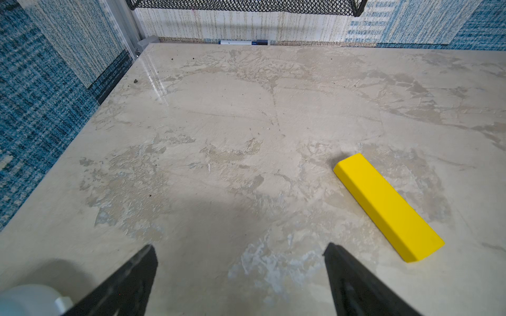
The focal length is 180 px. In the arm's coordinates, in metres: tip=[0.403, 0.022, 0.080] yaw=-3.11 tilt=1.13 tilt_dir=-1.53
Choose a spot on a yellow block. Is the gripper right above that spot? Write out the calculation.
Yellow block: pixel (389, 208)
Going straight down, the gripper lands at: (248, 270)
Error right in the picture ≈ 0.125 m
Error up in the picture ≈ 0.041 m
Picture right, in the arm's axes = (cos(yaw), sin(yaw)) = (cos(-3.11), sin(-3.11)) = (-1.000, -0.032)
Picture up, in the arm's axes = (-sin(yaw), cos(yaw)) = (0.032, -1.000)
Move = error right × picture right + error up × picture up = 0.125 × (-1.000, -0.032) + 0.041 × (0.032, -1.000) = (-0.124, -0.045) m
Goal = tip + move = (0.403, 0.022) + (-0.124, -0.045) = (0.279, -0.023) m
Length of the move = √((-0.124)² + (-0.045)²) = 0.132 m
Lined up (within 0.02 m)? 0.132 ≥ 0.02, so no
